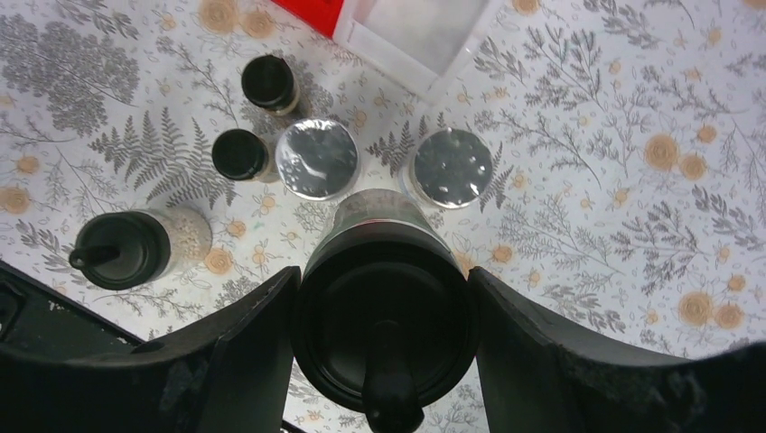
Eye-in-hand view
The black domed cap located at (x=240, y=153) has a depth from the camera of 30.5 cm.
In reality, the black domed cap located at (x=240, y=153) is 4.1 cm wide.
